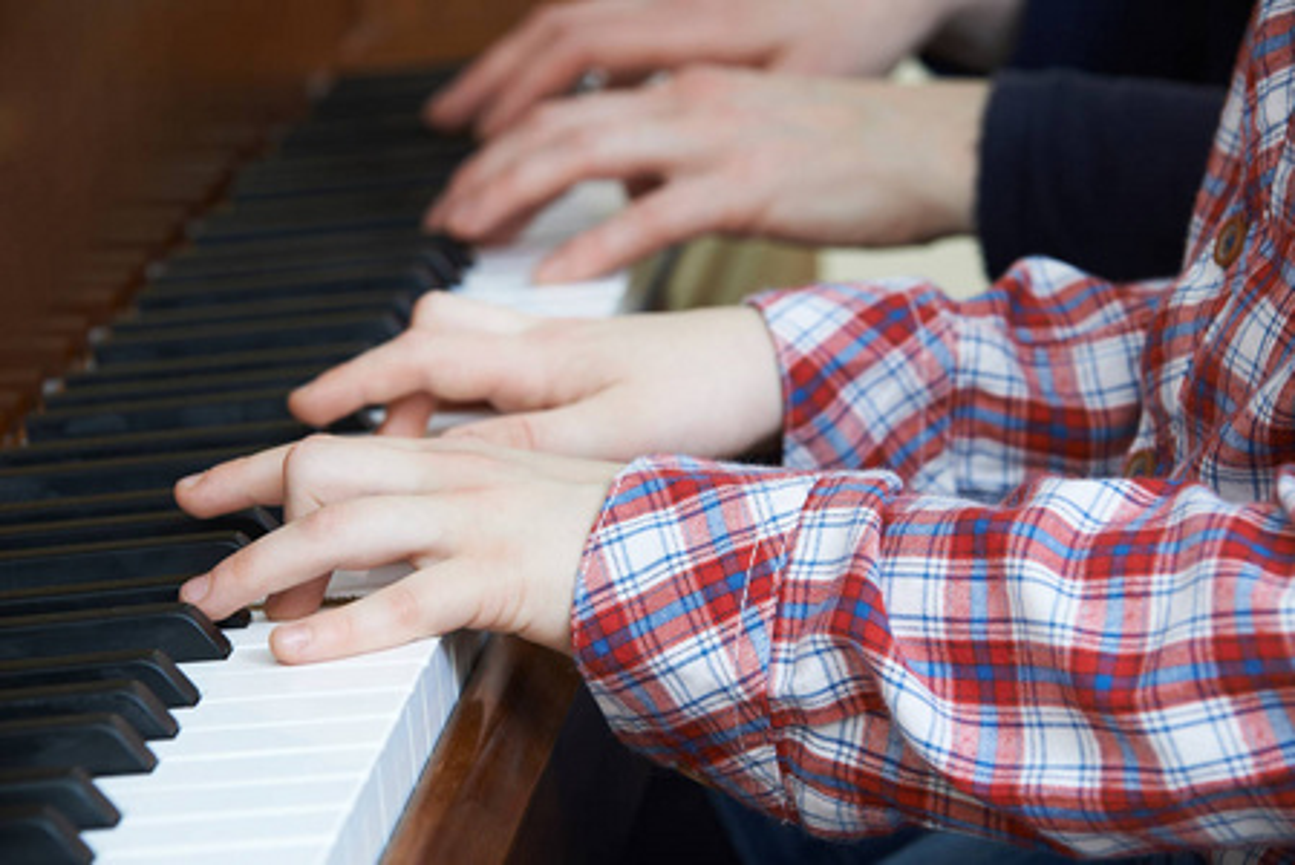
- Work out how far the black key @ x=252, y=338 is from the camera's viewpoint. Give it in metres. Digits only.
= 0.830
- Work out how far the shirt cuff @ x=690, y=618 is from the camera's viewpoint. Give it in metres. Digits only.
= 0.673
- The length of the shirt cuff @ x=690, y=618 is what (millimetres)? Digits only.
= 78
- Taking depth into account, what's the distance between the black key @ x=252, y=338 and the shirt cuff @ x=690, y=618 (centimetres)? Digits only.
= 21.7
